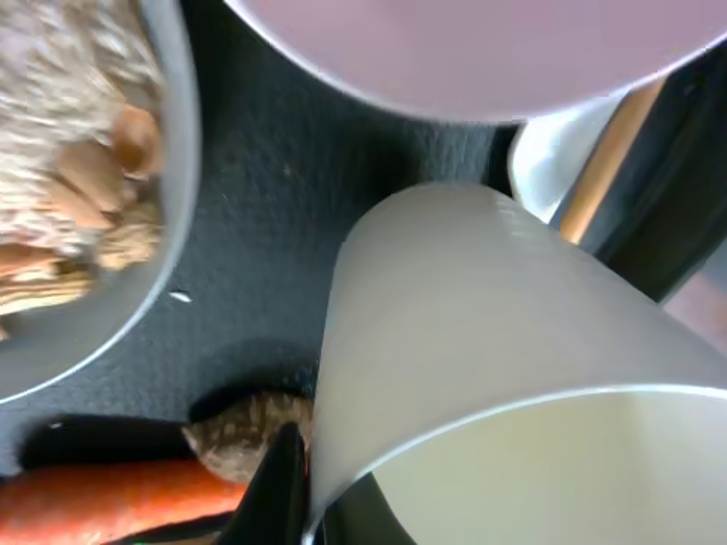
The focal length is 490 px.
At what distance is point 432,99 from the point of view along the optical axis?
8.1 cm

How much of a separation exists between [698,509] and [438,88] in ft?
0.288

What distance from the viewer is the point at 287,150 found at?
13.2 cm

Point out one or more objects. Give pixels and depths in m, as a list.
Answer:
- white plate (14,364): 0.141 m

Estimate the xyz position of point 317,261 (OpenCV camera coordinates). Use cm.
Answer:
(-1.5, -0.4, 16.0)

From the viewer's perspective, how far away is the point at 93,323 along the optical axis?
135mm

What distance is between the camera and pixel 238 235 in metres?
0.146

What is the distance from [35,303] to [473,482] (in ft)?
0.405

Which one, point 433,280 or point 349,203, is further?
point 349,203

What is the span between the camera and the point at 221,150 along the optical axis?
128 mm

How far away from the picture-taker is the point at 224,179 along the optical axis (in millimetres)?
133

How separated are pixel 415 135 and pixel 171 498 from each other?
0.172 metres

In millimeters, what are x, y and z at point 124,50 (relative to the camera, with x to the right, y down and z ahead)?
(-50, -46, 98)

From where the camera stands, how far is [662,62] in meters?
0.085

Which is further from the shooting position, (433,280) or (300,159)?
(300,159)

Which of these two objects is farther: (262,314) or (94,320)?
(262,314)

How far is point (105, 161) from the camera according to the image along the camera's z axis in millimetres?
111
